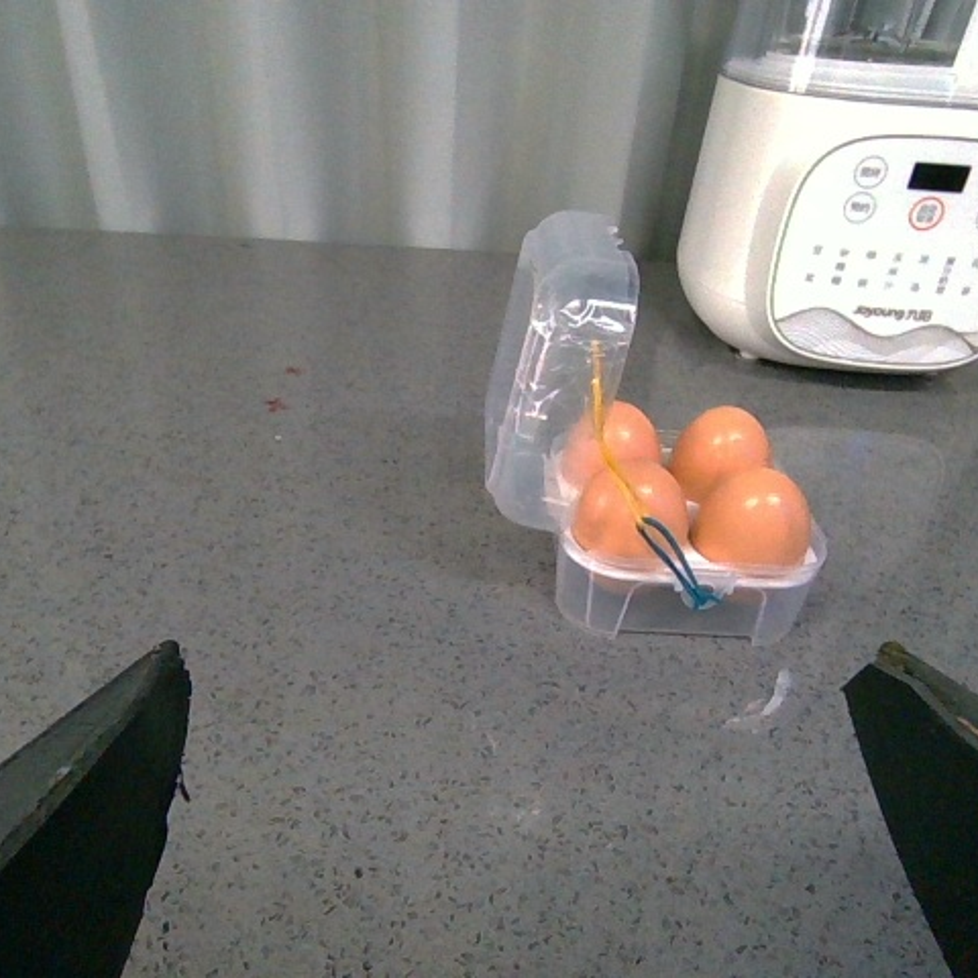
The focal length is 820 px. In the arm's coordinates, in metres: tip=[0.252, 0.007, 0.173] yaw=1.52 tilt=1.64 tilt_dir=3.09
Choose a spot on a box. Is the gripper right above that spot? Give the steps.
Box: pixel (628, 606)
Going straight down, the gripper lands: below the image
Offset right in the image ≈ 0.062 m
Offset up in the image ≈ 0.170 m
Image right, in the arm's axes = (cos(yaw), sin(yaw)) = (cos(1.52), sin(1.52)) = (0.051, 0.999)
Image up, in the arm's axes = (-sin(yaw), cos(yaw)) = (-0.999, 0.051)
Move = offset right × image right + offset up × image up = 0.062 × (0.051, 0.999) + 0.170 × (-0.999, 0.051) = (-0.167, 0.071) m
New position = tip + move = (0.252, 0.007) + (-0.167, 0.071) = (0.085, 0.078) m
Distance to move = √((-0.167)² + 0.071²) = 0.181 m
Lined up (within 0.02 m)? 0.181 ≥ 0.02, so no
